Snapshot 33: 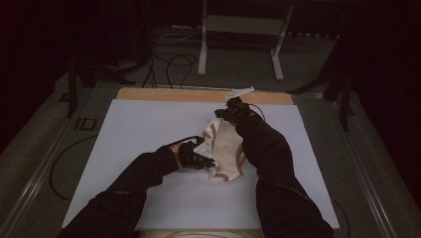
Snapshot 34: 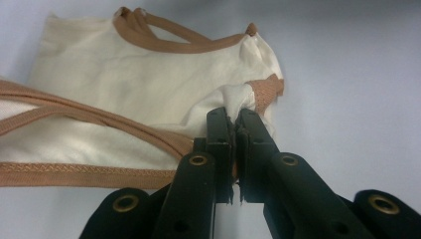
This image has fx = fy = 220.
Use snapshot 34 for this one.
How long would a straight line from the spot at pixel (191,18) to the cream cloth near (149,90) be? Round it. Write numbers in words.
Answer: Eight centimetres.
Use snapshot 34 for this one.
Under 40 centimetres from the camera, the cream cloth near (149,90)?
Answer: Yes.
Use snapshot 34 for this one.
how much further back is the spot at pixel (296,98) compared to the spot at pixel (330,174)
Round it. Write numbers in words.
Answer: Two centimetres.
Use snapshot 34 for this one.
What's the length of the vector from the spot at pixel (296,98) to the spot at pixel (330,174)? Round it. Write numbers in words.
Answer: Six centimetres.
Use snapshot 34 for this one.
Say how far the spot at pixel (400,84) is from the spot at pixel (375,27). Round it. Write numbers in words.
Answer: Five centimetres.
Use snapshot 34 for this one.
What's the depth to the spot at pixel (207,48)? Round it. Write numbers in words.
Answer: Nineteen centimetres.
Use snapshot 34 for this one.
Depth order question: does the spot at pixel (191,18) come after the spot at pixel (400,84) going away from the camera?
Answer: Yes.
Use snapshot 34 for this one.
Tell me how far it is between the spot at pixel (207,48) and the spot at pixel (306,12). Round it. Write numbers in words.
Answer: Nine centimetres.
